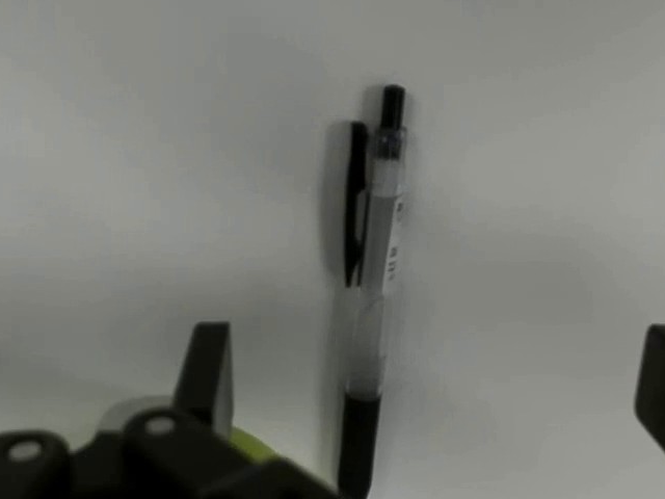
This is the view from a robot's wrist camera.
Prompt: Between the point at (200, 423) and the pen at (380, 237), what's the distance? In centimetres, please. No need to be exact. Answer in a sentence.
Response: distance from the point at (200, 423) to the pen at (380, 237) is roughly 10 centimetres

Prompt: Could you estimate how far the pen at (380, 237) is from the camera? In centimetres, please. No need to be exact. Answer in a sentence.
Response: The picture puts the pen at (380, 237) at a depth of 21 centimetres.

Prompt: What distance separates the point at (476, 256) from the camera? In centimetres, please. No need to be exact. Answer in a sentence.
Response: The point at (476, 256) appears at a camera distance of 22 centimetres.

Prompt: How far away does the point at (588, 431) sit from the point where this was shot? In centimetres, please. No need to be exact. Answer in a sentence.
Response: From where the picture was taken, the point at (588, 431) is about 24 centimetres away.

